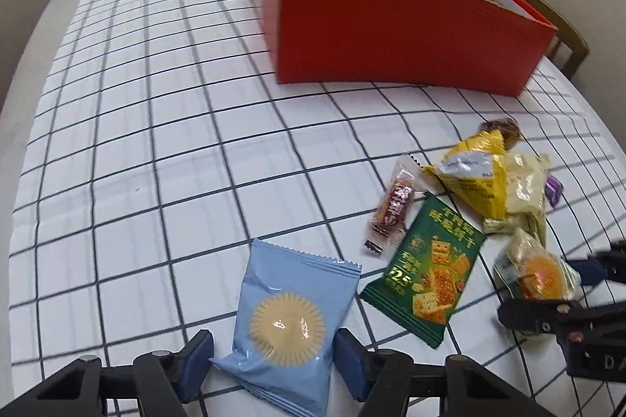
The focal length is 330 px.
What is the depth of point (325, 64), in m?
0.236
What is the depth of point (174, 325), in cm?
17.2
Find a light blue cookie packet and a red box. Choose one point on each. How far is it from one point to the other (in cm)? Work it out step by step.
Light blue cookie packet: at (295, 297), depth ≈ 15.6 cm
Red box: at (332, 23), depth ≈ 19.7 cm
Difference across the image ≈ 19.4 cm
Depth difference = 19.7 − 15.6 = 4.1 cm
Straight-line distance = √(difference across the image² + depth difference²) = √(19.4² + 4.1²) = 19.8 cm
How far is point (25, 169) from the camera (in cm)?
21.6
